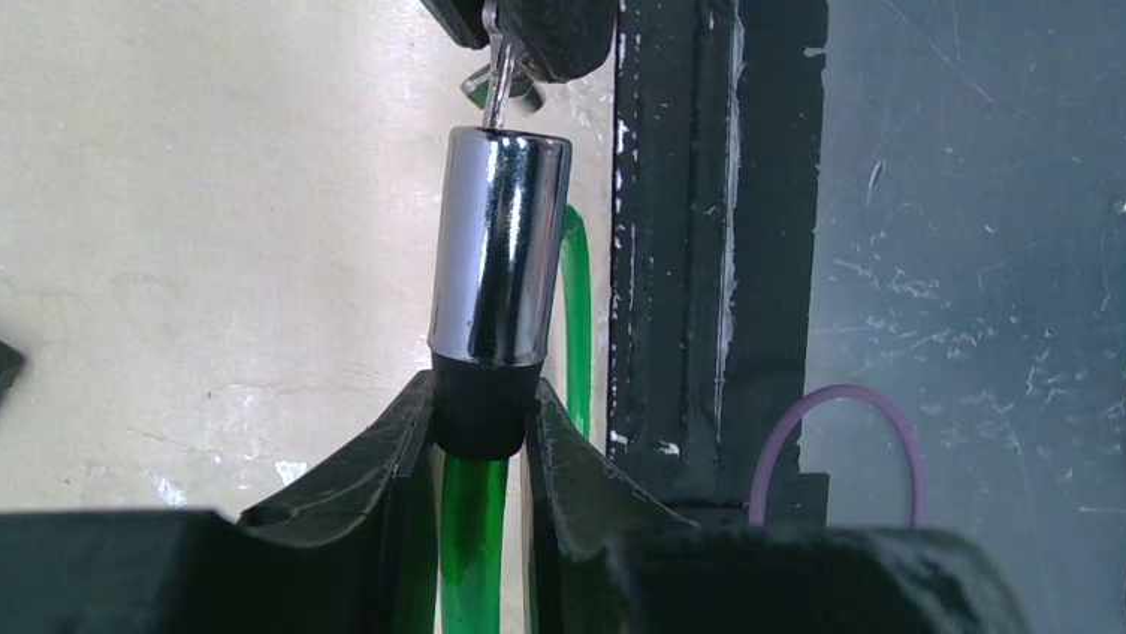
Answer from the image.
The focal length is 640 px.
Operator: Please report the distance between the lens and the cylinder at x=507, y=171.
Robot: 10.3 centimetres
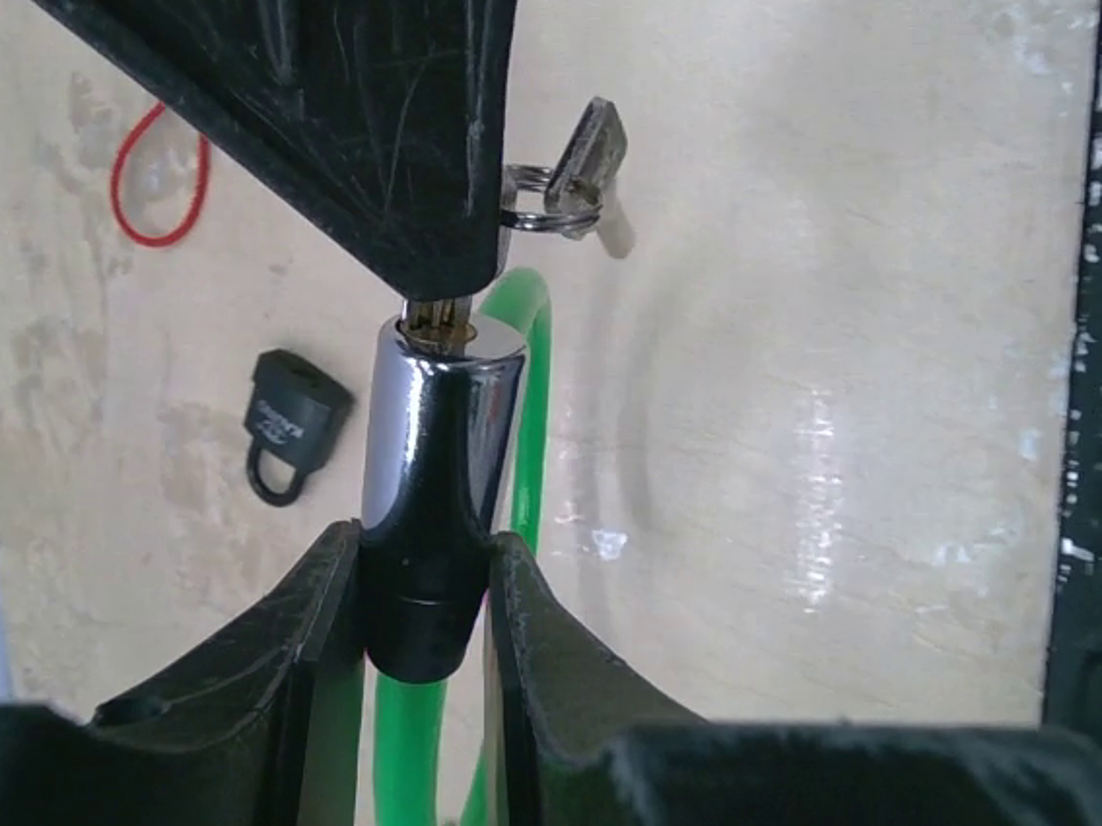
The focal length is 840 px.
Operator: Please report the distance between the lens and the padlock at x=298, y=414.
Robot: 44.7 centimetres
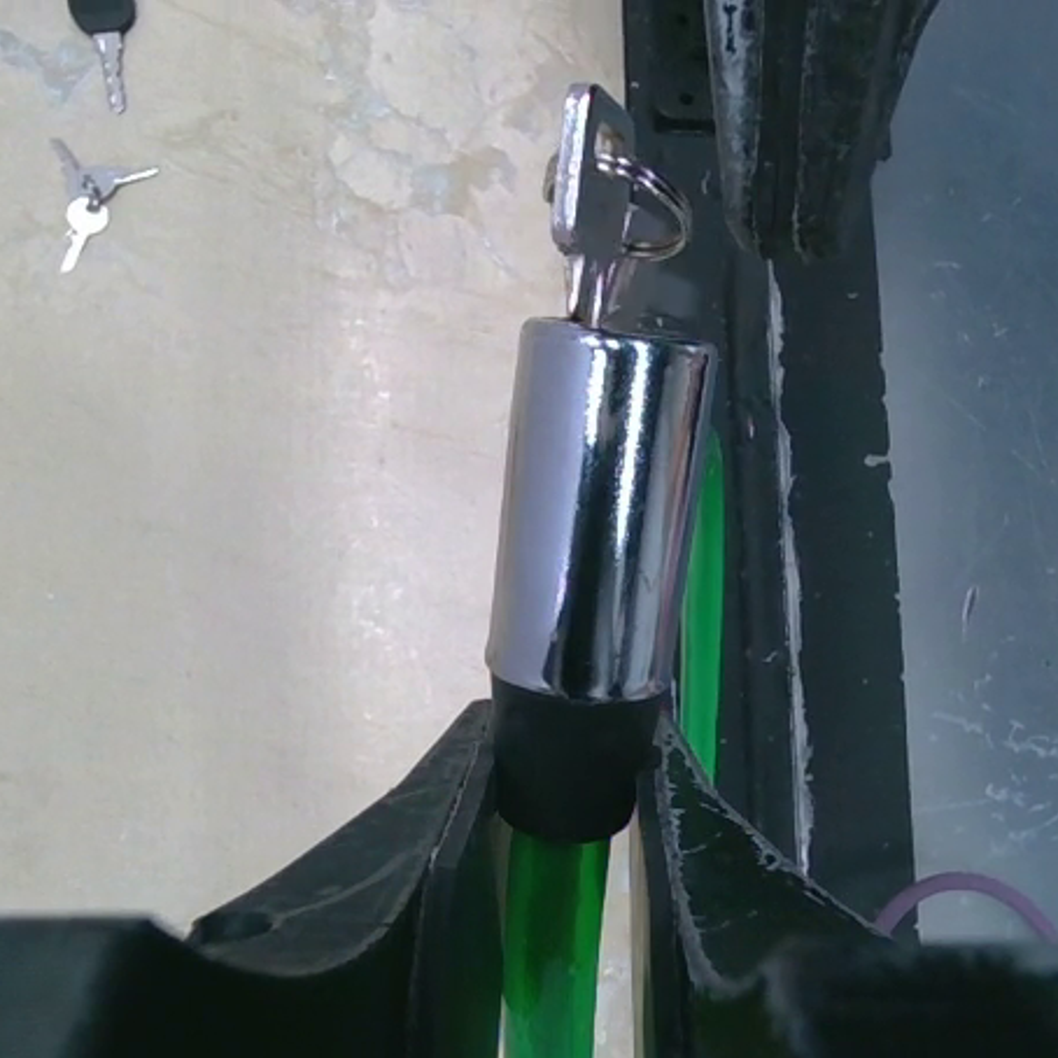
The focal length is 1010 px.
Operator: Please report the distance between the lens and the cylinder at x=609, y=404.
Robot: 10.3 centimetres
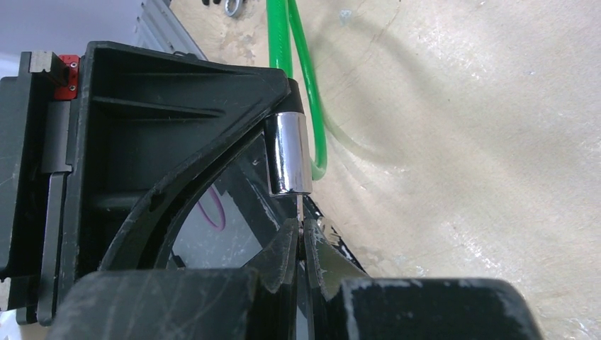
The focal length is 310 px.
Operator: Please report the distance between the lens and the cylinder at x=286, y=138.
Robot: 14.2 centimetres
